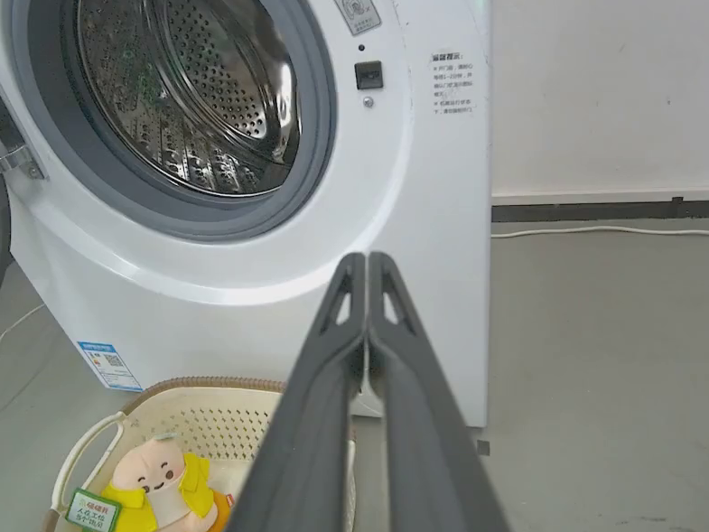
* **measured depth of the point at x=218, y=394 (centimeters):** 56.1
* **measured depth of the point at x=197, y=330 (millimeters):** 580
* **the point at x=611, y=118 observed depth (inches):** 31.5
